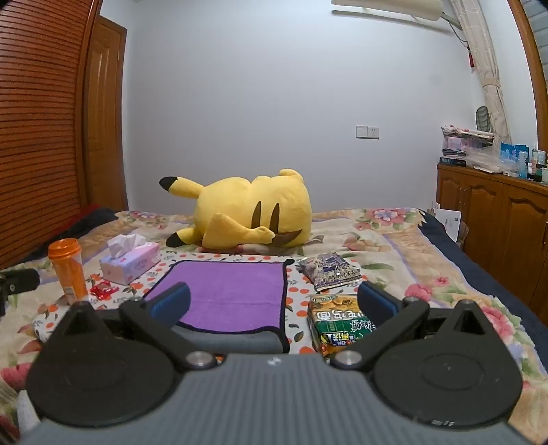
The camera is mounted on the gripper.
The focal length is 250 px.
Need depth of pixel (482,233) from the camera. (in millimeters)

1108 millimeters from the camera.

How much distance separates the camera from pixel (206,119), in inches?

It's about 68.1 inches away.

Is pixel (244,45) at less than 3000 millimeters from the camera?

Yes

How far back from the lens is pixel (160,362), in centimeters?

5.1 centimeters from the camera.

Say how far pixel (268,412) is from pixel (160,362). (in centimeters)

Close to 2.9 centimeters.

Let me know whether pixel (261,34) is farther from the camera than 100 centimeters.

Yes

